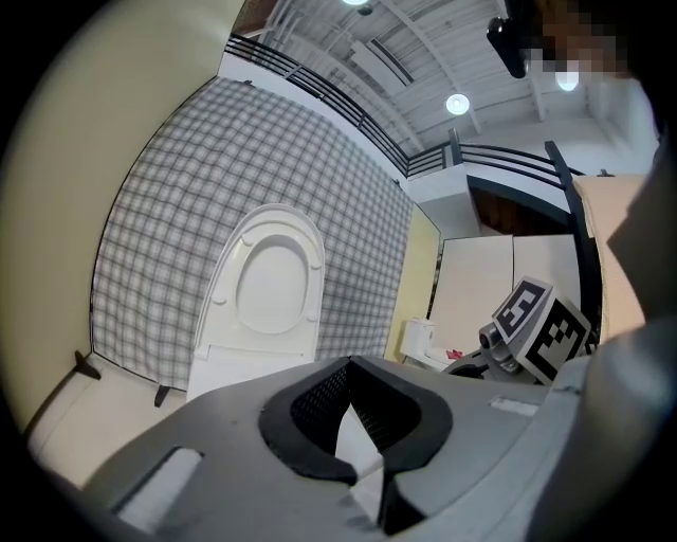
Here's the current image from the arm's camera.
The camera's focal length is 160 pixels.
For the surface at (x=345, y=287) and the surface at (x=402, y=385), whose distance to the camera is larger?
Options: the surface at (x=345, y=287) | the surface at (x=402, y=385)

the surface at (x=345, y=287)

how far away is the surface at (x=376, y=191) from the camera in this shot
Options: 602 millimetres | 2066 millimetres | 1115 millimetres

1115 millimetres

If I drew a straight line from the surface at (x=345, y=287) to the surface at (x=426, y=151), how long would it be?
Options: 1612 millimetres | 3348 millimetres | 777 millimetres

3348 millimetres

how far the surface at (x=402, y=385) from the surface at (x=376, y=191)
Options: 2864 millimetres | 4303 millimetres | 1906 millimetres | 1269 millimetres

1269 millimetres

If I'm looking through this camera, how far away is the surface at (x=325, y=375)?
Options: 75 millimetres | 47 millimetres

75 millimetres

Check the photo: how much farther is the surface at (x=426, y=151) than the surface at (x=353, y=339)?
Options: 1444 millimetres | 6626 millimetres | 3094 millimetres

1444 millimetres

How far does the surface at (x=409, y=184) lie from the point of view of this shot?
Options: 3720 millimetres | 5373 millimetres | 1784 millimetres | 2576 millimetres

2576 millimetres

